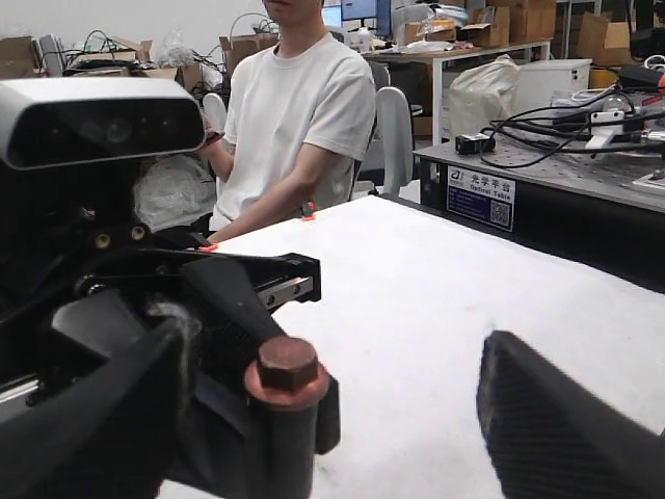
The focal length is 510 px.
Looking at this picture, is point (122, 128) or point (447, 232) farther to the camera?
point (447, 232)

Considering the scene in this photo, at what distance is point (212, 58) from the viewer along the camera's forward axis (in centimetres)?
256.8

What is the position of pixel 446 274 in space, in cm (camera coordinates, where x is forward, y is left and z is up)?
(51.9, -11.2, -5.1)

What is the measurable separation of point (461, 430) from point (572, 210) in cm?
34.2

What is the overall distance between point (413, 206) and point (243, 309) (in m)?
0.593

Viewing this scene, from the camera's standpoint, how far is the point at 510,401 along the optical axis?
0.335ft

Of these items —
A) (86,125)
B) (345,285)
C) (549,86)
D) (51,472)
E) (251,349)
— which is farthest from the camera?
(549,86)

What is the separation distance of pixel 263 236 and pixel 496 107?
8.676 ft

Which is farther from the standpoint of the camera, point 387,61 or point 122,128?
point 387,61

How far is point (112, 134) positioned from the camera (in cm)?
17.3

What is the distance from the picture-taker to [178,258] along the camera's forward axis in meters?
0.178

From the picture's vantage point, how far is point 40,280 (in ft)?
0.516

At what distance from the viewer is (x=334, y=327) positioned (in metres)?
0.448

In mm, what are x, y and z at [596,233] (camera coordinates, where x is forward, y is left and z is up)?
(550, -282, -9)

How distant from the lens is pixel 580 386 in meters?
0.093

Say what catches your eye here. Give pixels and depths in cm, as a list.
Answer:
- bolt (288,364): 11.9 cm

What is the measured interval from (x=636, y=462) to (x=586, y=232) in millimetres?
544

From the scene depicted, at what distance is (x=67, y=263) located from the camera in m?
0.164
